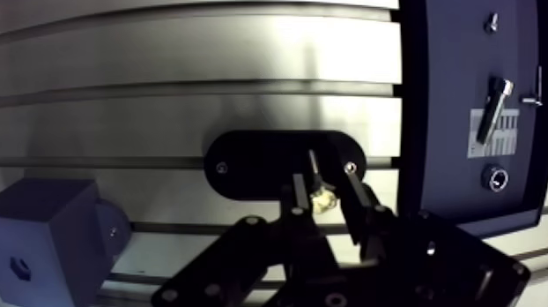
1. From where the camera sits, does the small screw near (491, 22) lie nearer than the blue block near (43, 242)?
no
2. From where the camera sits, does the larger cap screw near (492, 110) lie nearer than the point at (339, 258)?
yes
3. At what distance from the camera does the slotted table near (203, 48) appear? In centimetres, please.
roughly 20.0 centimetres
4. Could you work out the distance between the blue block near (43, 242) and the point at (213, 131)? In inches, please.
roughly 5.0 inches
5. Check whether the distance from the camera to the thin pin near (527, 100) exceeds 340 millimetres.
no
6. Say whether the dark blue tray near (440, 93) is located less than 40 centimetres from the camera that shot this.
yes
